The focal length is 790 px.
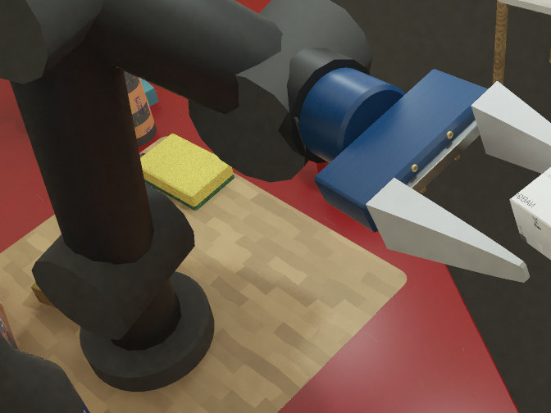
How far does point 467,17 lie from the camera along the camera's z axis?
2701mm

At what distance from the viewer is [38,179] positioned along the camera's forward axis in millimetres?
1096

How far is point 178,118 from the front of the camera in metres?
1.146

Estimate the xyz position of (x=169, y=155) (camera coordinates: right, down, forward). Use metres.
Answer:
(-0.141, -0.068, 1.046)

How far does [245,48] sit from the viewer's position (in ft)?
1.900

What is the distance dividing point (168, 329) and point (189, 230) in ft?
0.373

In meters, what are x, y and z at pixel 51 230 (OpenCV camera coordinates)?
(-0.289, 0.031, 1.019)

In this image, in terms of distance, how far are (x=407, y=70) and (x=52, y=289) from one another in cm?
196.9

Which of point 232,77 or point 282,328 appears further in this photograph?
point 282,328

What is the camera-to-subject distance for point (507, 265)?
0.441m

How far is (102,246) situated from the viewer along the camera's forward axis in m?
0.697

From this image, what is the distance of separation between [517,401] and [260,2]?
0.993 metres

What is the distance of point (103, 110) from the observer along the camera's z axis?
58.7 cm

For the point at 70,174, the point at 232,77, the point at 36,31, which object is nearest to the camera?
the point at 36,31

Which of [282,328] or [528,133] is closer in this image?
[528,133]

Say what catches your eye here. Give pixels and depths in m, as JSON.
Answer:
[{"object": "sponge", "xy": [185, 171], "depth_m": 1.017}]

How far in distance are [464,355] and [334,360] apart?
13.1cm

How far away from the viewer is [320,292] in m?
0.882
